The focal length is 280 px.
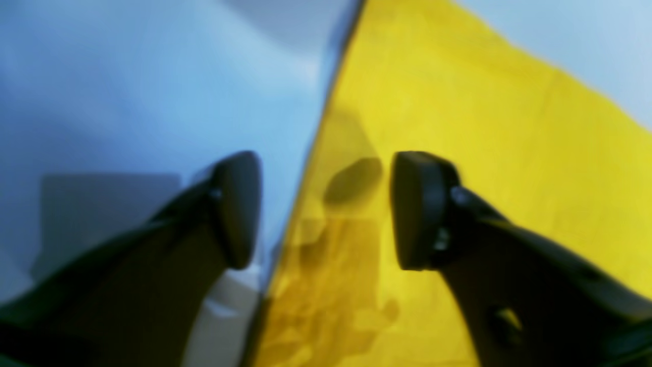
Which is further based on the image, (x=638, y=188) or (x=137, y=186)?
(x=638, y=188)

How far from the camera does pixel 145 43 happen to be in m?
0.116

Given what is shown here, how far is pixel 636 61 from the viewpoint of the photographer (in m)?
0.167

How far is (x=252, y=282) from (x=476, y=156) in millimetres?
130

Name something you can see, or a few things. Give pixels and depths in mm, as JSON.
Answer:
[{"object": "shirt", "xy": [484, 128], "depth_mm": 148}, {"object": "bare table", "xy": [128, 76], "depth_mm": 116}]

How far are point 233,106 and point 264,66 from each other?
0.077ft

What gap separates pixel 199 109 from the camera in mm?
121

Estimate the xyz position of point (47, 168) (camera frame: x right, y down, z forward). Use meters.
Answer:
(-0.116, -0.007, 0.111)

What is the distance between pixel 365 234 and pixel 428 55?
9.6cm

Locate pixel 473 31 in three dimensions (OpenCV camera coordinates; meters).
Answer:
(0.075, -0.082, 0.146)

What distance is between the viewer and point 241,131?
0.410 feet

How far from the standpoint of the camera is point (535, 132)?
154 mm

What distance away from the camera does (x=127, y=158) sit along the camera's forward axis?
0.117 metres

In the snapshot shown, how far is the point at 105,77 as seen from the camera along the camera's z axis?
0.114m

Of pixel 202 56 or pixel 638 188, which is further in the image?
pixel 638 188

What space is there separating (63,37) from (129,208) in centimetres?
7.4

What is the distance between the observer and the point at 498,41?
0.148 meters
